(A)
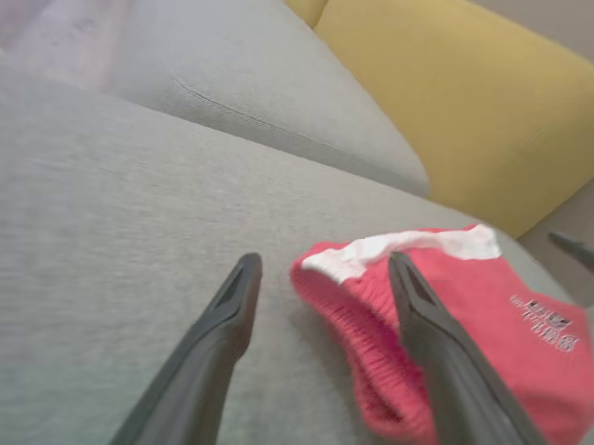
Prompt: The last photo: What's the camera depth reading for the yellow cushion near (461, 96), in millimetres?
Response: 702

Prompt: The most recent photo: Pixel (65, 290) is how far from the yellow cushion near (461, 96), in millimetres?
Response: 798

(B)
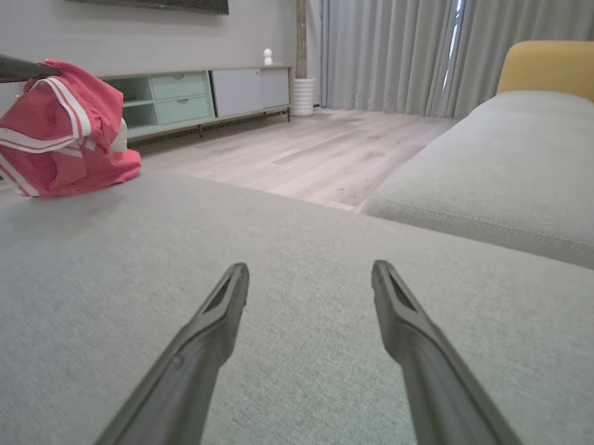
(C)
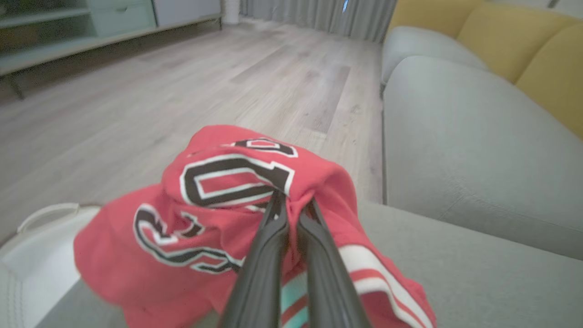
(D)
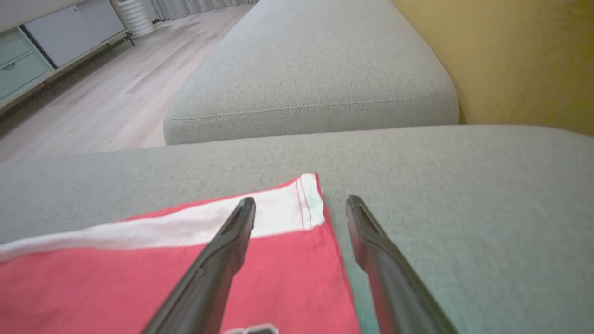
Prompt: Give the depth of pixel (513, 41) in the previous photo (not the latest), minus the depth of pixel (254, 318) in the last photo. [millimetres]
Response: 1076

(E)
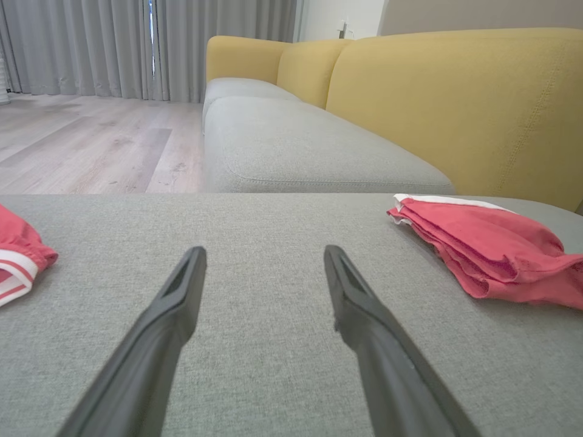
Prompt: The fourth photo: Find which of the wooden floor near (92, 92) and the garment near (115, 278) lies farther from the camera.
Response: wooden floor

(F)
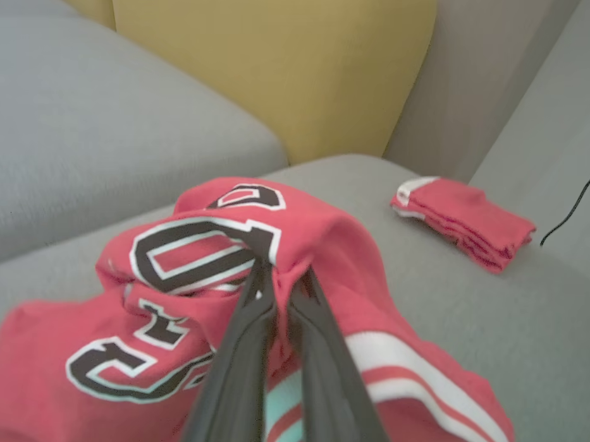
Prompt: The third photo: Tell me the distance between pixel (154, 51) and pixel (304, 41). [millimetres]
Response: 1533

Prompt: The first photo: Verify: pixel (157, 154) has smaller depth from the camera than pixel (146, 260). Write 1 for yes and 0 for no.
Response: 0

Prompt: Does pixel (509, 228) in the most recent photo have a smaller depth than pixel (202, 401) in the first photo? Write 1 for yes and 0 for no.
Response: 0

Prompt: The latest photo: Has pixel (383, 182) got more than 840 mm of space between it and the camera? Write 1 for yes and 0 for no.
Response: 0

